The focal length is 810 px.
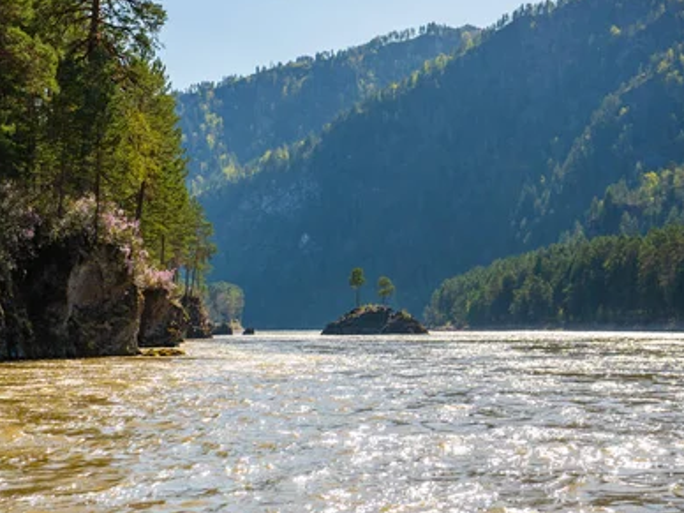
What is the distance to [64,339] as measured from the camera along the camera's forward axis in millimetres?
42126

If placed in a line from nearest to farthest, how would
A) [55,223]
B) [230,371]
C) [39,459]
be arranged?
[39,459] → [230,371] → [55,223]

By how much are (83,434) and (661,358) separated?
38.2 metres

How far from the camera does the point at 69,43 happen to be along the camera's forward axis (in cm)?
4899

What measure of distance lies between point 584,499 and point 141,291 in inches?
1768

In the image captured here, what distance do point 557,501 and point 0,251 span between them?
102ft

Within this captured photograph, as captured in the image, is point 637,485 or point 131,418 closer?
point 637,485

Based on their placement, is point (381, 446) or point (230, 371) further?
point (230, 371)

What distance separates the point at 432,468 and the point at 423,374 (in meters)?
20.7

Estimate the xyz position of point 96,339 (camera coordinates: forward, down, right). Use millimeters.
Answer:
(44409, 4609, -13680)

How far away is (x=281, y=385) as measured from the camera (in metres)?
25.0

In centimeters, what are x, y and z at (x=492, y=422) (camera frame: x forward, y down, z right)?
(1569, 320, 290)

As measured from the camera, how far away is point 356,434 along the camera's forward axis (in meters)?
13.8

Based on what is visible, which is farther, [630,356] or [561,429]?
[630,356]

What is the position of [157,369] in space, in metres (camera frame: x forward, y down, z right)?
(32.36, 4.56, -7.45)

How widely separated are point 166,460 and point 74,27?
146 feet

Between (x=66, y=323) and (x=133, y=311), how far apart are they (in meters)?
5.15

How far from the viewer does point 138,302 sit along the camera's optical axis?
47.3 meters

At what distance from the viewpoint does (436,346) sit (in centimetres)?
7595

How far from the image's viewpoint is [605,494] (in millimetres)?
9147

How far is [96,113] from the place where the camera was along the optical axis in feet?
147

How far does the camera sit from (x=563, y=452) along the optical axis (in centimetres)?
1209

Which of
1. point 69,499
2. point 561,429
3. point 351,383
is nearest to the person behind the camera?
point 69,499
